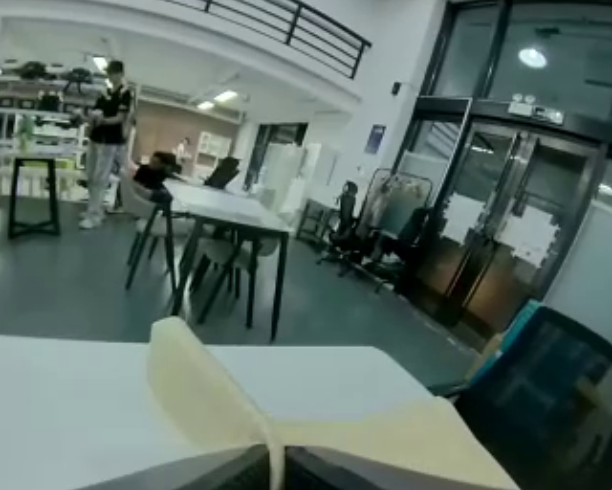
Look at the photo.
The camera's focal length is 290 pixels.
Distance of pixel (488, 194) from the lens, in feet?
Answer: 10.6 feet
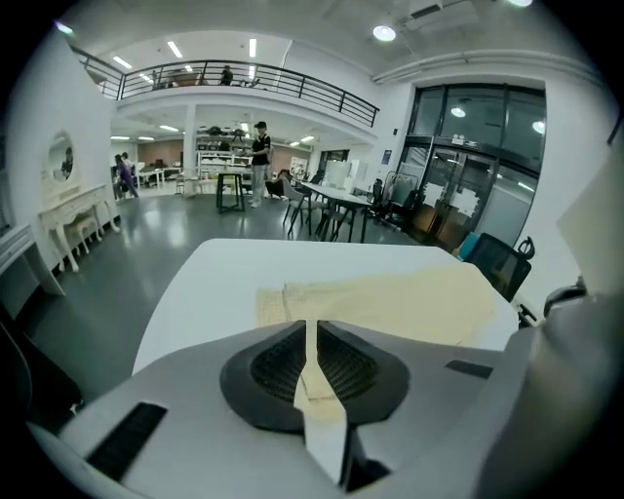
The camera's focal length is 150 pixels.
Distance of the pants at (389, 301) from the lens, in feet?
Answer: 0.9 feet
